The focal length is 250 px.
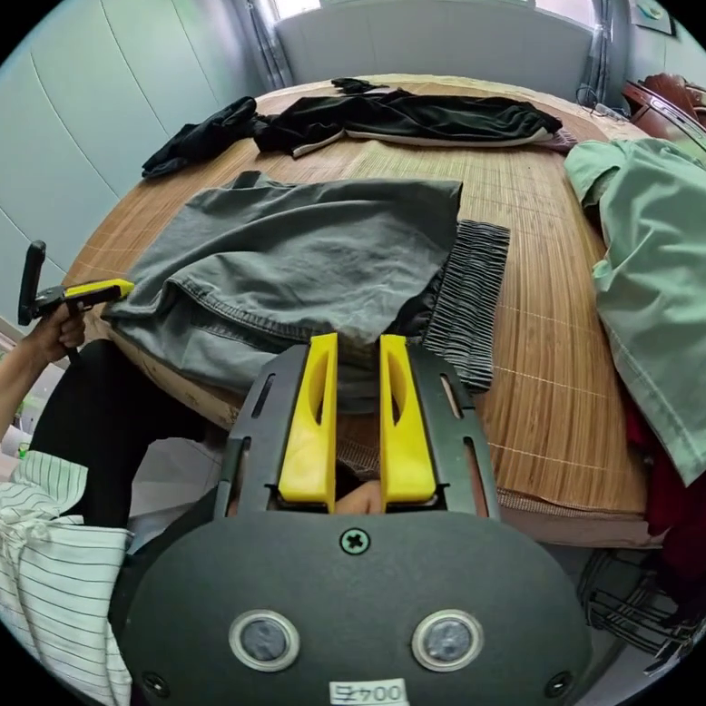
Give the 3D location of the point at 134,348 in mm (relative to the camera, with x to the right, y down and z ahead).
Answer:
(-346, -7, 313)

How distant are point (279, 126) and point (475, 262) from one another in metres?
0.601

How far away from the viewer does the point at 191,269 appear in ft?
0.891

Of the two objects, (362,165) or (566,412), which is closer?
(566,412)

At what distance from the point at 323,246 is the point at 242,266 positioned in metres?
0.098

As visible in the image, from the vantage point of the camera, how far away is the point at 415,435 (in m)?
0.073

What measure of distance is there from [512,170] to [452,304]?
1.254ft

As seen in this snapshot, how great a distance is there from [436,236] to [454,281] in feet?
0.169

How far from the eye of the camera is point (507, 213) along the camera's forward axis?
0.290m

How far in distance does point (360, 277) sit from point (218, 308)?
159mm

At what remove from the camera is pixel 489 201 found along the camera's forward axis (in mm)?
307

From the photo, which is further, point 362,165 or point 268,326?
point 362,165

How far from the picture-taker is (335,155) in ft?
1.411

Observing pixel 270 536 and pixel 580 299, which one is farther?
pixel 580 299

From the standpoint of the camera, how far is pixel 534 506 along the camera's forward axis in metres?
0.150

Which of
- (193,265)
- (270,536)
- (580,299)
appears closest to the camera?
(270,536)

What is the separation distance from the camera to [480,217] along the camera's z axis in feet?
0.964

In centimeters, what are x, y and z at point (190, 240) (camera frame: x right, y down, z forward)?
(-28.9, -19.6, 36.8)

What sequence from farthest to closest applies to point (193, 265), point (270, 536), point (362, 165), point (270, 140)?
point (270, 140) → point (362, 165) → point (193, 265) → point (270, 536)

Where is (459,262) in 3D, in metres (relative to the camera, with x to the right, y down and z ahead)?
(0.104, -0.088, 0.225)

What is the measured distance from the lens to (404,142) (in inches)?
16.12

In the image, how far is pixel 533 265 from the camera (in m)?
0.247

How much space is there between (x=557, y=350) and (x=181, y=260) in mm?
493
